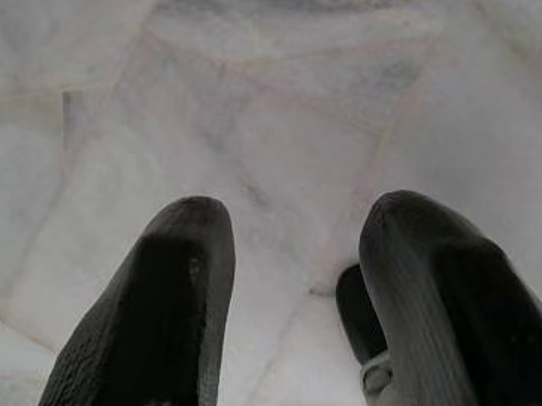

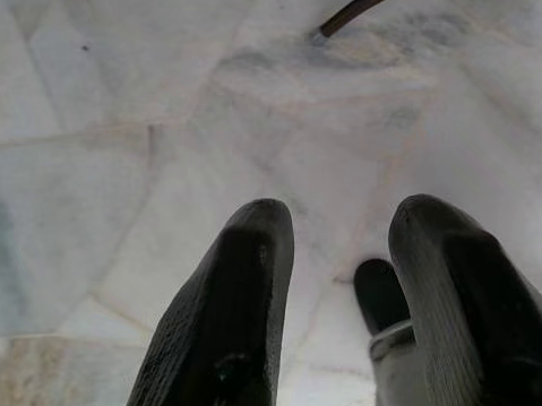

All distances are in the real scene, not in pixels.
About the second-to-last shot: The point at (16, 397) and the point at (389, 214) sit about 76 centimeters from each other.
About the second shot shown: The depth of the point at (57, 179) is 82 centimeters.
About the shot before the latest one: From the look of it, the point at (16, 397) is 74 centimeters from the camera.
